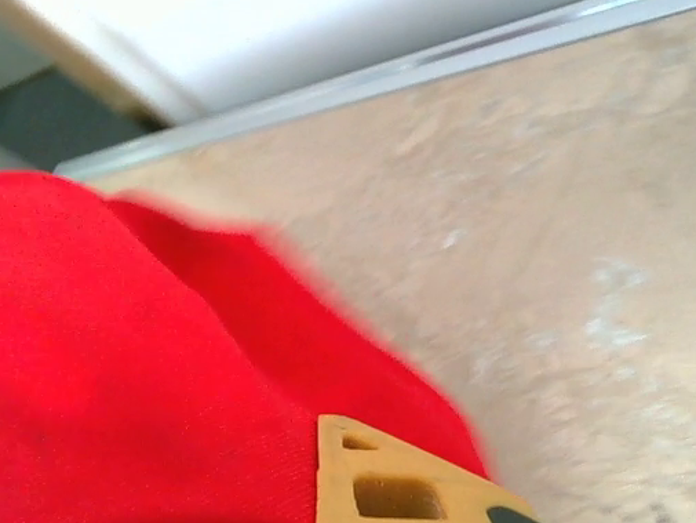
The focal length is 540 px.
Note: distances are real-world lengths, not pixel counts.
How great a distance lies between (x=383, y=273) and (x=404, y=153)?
110 millimetres

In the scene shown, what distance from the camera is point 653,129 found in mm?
369

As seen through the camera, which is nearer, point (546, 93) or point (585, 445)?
point (585, 445)

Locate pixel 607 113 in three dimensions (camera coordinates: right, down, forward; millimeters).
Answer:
(182, -104, 390)

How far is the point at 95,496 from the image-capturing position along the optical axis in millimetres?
62

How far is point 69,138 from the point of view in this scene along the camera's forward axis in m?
2.49

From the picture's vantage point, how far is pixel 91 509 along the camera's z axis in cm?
6.0

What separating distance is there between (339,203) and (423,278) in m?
0.11

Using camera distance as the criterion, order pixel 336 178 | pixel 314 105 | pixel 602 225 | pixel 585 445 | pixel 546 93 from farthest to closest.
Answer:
pixel 314 105 > pixel 336 178 > pixel 546 93 > pixel 602 225 > pixel 585 445

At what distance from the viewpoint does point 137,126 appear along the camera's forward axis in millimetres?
767

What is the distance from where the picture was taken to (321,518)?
64 millimetres

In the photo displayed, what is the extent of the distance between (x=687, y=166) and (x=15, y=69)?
3462mm

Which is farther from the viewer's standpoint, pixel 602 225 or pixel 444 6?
pixel 444 6

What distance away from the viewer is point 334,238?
46.5 cm

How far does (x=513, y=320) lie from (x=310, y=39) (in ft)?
1.25

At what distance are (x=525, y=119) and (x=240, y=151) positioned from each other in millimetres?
296

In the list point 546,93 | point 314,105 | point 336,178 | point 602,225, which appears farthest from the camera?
point 314,105

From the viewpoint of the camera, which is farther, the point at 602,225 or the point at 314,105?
the point at 314,105

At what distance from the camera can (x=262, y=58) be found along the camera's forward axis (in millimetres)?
617

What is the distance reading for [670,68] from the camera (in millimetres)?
380

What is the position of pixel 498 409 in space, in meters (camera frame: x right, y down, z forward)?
(0.094, 0.092, 0.348)

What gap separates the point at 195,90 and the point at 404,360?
0.48 m

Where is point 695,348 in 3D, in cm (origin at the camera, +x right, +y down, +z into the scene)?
(19.1, 4.8, 31.1)
